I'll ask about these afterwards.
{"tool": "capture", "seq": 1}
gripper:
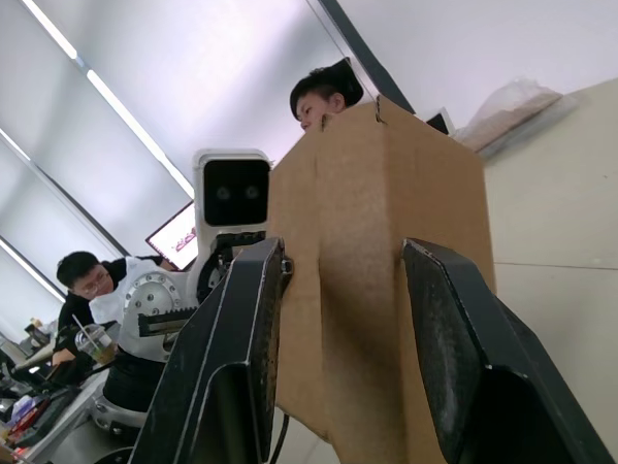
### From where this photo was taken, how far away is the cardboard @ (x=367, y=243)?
Approx. 9.9cm

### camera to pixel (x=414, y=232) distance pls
Approx. 10.2cm

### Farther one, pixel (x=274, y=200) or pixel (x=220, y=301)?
Pixel (x=274, y=200)

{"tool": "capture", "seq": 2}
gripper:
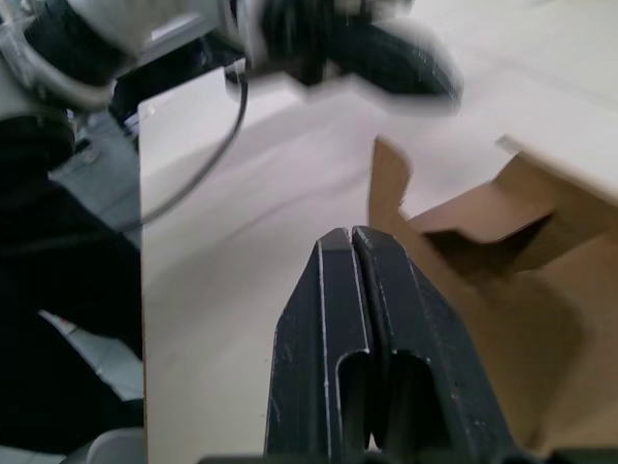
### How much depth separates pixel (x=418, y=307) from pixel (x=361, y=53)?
Approx. 11.9cm

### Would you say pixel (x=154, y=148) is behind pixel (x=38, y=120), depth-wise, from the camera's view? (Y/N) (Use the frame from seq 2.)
Y

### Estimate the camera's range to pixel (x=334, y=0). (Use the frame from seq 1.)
Approx. 117.8cm

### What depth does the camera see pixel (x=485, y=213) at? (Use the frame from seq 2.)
Approx. 16.8cm

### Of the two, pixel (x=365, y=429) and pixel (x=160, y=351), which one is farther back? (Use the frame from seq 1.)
Pixel (x=160, y=351)

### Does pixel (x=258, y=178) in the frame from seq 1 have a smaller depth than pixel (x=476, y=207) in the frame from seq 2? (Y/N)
N

